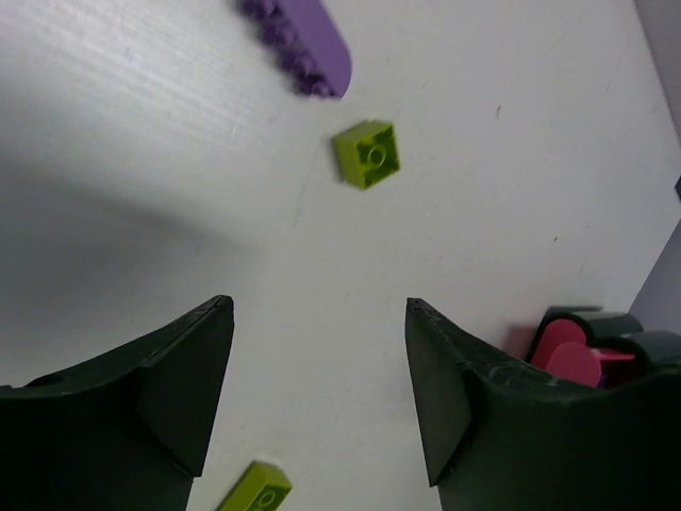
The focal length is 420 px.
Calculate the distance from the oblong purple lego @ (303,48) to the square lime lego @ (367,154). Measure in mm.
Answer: Looks like 74 millimetres.
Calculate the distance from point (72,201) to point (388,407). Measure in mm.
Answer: Looks like 321 millimetres.
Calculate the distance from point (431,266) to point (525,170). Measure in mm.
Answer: Looks like 134 millimetres.
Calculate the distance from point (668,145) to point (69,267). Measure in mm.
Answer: Looks like 706 millimetres.
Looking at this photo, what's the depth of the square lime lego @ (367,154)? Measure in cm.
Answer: Looks like 25.1 centimetres.
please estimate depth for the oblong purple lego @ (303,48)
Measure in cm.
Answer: Depth: 19.8 centimetres.
